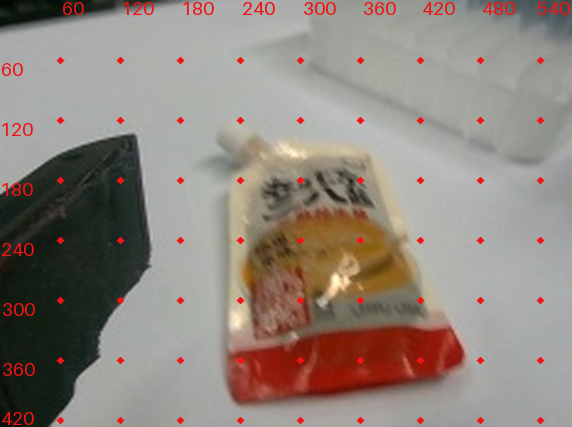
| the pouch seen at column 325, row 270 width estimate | 8.7 cm |
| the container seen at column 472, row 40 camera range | 38.7 cm |
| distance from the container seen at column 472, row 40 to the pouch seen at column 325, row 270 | 22.4 cm |
